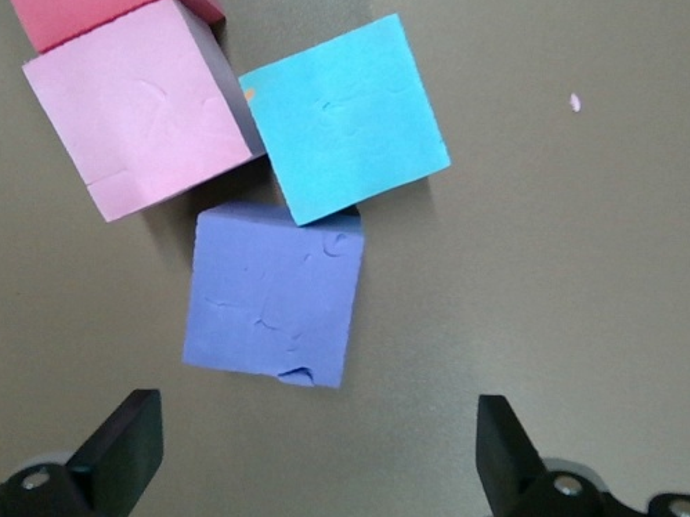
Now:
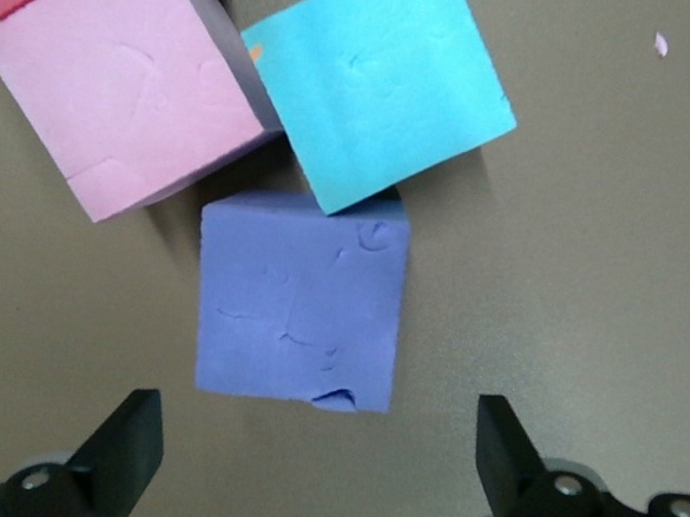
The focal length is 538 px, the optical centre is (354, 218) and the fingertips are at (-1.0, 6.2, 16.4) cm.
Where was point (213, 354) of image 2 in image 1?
[199, 335]
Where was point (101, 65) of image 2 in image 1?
[123, 96]
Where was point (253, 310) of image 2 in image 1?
[234, 299]
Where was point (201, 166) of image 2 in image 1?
[199, 181]
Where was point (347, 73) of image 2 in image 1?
[321, 115]
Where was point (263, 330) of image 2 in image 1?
[241, 316]
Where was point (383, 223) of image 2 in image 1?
[343, 234]
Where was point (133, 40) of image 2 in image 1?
[151, 78]
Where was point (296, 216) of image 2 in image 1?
[274, 225]
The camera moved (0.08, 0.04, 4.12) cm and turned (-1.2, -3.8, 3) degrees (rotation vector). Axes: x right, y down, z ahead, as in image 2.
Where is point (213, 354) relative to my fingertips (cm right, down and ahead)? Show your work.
Same point in image 1: (199, 335)
Lens distortion: small
With the camera's turn undone = (199, 335) rotated by (1.2, 3.8, -3) degrees = (243, 328)
Parallax in x = 243 - 213 = 30 px
Pixels from centre = 243 - 354 = -111 px
Depth = (focal length * move right - pixels from centre * move ahead) / parallax = (538 * 0.08 - (-111) * 4.12) / 30 = (43.04 - (-457.32)) / 30 = 500.36 / 30 = 16.7 cm
Right of the camera = (x - centre x) * depth / focal length = (213 - 354) * 16.7 / 538 = -4.4 cm
Down from the camera = (y - centre y) * depth / focal length = (354 - 218) * 16.7 / 538 = 4.2 cm
From the fingertips = (right, down, depth) - fingertips = (-4.4, 4.2, 16.7) - (-1.0, 6.2, 16.4) = (-3.4, -2.0, 0.3) cm
Would the fingertips close on that exact spot? no
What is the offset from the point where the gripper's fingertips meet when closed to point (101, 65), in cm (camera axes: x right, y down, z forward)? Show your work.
Same point in image 1: (123, 96)
Lens distortion: small
With the camera's turn undone = (123, 96) rotated by (1.2, 3.8, -3) degrees = (157, 99)
Parallax in x = 157 - 101 = 56 px
Pixels from centre = 157 - 354 = -197 px
Depth = (focal length * move right - pixels from centre * move ahead) / parallax = (538 * 0.08 - (-197) * 4.12) / 56 = (43.04 - (-811.64)) / 56 = 854.68 / 56 = 15.3 cm
Right of the camera = (x - centre x) * depth / focal length = (101 - 354) * 15.3 / 538 = -7.2 cm
Down from the camera = (y - centre y) * depth / focal length = (65 - 218) * 15.3 / 538 = -4.4 cm
From the fingertips = (right, down, depth) - fingertips = (-7.2, -4.4, 15.3) - (-1.0, 6.2, 16.4) = (-6.2, -10.6, -1.1) cm
Would the fingertips close on that exact spot? no
